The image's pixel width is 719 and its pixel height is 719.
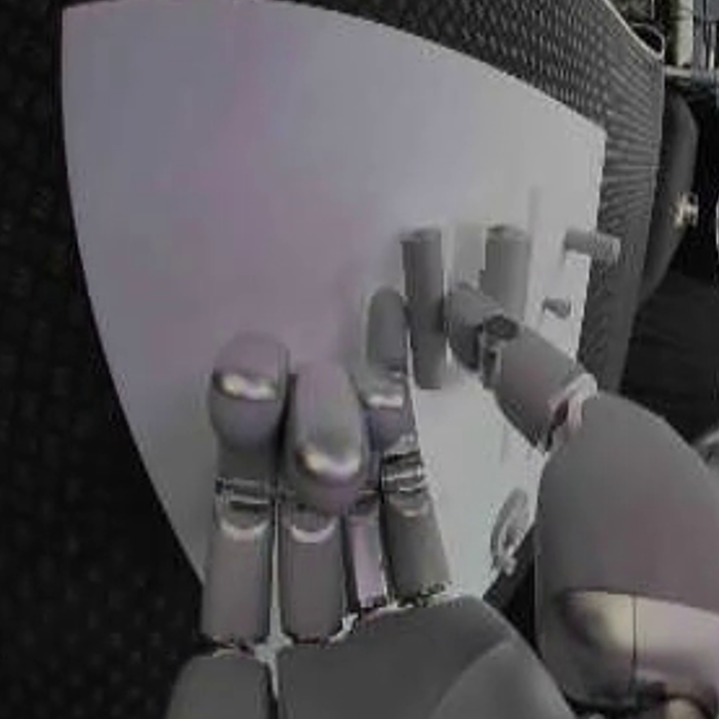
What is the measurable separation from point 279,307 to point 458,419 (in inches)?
5.10

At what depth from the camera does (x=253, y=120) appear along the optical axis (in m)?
0.099

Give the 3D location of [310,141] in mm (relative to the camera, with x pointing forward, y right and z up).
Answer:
(112, -19, 59)

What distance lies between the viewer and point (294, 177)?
0.112 metres

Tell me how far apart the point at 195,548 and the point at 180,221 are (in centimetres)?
8.8

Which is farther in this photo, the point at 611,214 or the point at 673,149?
the point at 673,149

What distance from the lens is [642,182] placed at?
0.391m

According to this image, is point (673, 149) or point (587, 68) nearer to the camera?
point (587, 68)

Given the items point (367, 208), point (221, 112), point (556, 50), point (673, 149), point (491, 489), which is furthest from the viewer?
point (673, 149)

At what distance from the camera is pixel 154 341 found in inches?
3.82

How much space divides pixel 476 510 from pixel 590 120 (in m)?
0.297

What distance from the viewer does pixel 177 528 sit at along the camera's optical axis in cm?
11.1

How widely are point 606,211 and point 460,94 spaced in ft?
0.909

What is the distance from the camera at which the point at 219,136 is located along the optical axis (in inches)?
3.73

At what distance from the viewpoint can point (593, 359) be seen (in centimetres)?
39.0

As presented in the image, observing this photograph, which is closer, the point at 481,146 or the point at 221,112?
the point at 221,112

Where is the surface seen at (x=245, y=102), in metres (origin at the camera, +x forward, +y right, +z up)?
(0.096, -0.038, 0.062)

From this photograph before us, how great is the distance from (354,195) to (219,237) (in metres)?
0.051

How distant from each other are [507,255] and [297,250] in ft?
0.309

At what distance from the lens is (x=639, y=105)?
322 millimetres

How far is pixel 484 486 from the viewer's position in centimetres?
25.4

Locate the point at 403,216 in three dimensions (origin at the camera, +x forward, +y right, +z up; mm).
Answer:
(143, 17, 48)

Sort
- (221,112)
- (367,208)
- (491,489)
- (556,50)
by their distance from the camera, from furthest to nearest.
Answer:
1. (491,489)
2. (556,50)
3. (367,208)
4. (221,112)
